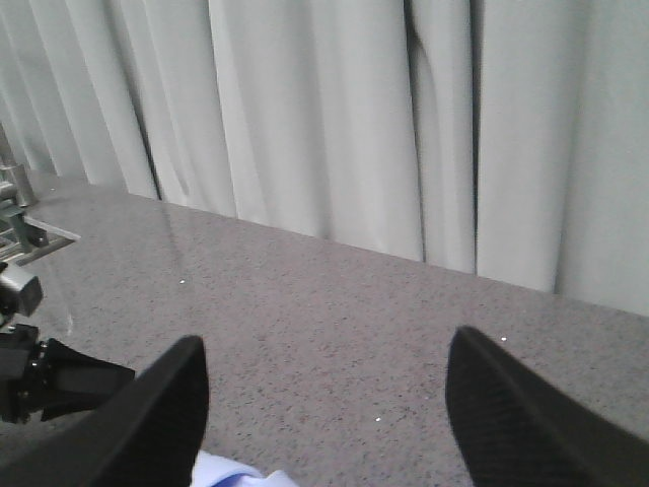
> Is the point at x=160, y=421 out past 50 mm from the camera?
yep
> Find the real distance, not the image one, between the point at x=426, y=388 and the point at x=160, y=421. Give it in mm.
428 mm
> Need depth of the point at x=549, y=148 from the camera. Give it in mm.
532 mm
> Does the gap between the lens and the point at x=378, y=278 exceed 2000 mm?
nope
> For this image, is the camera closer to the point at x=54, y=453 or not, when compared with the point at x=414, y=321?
yep
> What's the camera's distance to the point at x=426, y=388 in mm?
478 mm
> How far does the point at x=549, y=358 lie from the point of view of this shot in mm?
496 mm
